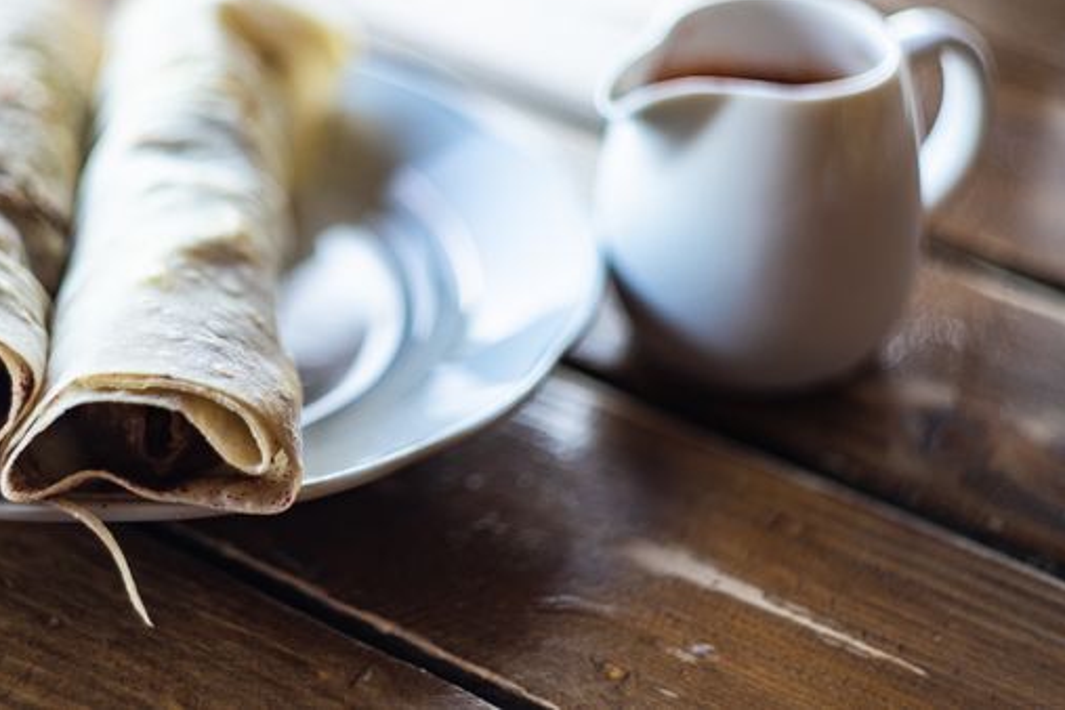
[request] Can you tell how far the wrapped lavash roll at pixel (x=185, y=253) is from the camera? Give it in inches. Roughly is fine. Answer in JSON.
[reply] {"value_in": 22}
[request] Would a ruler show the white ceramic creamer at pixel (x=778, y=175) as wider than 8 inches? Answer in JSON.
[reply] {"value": false}
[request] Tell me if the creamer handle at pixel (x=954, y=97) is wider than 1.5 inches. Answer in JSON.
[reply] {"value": false}
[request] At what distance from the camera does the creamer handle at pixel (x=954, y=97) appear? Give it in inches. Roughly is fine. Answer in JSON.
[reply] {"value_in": 24}
